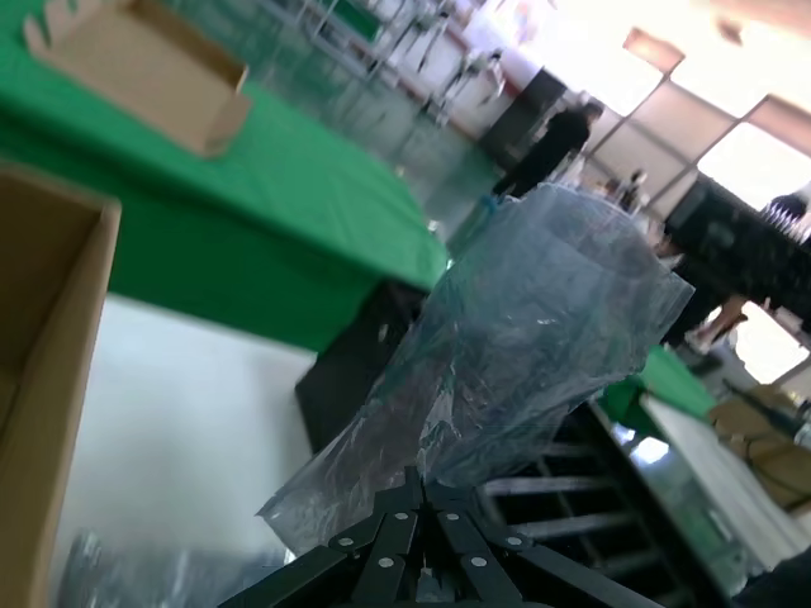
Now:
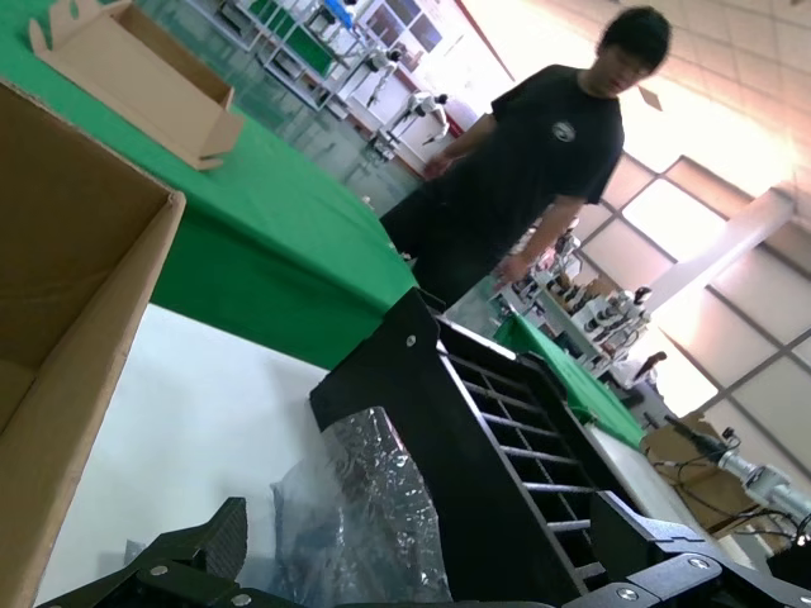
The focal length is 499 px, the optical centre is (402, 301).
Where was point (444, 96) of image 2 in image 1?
[498, 50]
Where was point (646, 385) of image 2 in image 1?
[725, 350]
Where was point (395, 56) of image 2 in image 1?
[444, 15]
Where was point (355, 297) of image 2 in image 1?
[374, 276]
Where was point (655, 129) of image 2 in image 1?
[736, 68]
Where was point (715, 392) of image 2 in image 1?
[804, 355]
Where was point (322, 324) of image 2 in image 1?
[342, 305]
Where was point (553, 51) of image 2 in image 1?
out of view
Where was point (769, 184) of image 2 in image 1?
out of view
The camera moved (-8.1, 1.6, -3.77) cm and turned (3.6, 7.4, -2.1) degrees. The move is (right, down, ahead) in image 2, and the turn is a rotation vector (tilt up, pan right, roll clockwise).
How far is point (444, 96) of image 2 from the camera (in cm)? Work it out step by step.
In image 1: (498, 50)
Lens distortion: small
Without the rotation = (498, 50) rotated by (-3.6, -7.4, 2.1) degrees = (439, 94)
Shift in x = 439 - 444 = -5 px, too small to triangulate
Estimated depth ≈ 822.6 cm
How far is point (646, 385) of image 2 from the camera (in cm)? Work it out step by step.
In image 1: (725, 350)
Lens distortion: small
Without the rotation = (725, 350) rotated by (-3.6, -7.4, 2.1) degrees = (640, 387)
Shift in x = 640 - 646 = -6 px, too small to triangulate
Estimated depth ≈ 663.7 cm
